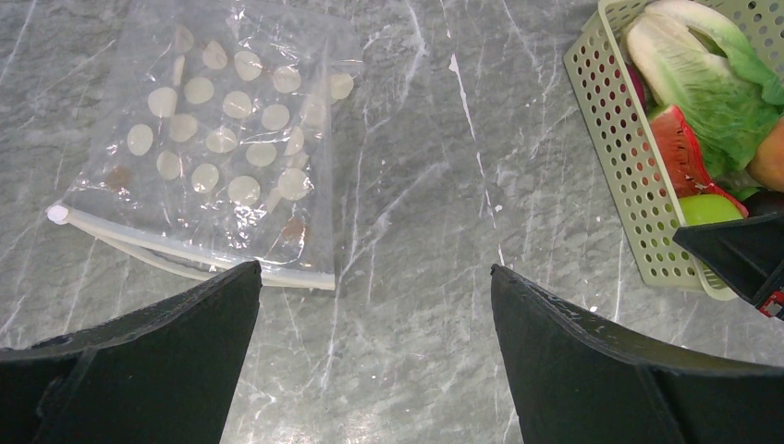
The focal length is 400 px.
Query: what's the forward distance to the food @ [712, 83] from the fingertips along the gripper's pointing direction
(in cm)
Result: The food @ [712, 83]: 25.7 cm.
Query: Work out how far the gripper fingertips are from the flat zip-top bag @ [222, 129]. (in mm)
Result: Estimated at 315 mm.
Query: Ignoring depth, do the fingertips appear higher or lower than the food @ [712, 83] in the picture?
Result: In the picture, the fingertips appear lower than the food @ [712, 83].
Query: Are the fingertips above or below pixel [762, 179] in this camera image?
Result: The fingertips appear below pixel [762, 179] in the camera image.
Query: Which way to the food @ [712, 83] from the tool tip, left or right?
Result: The food @ [712, 83]? right.
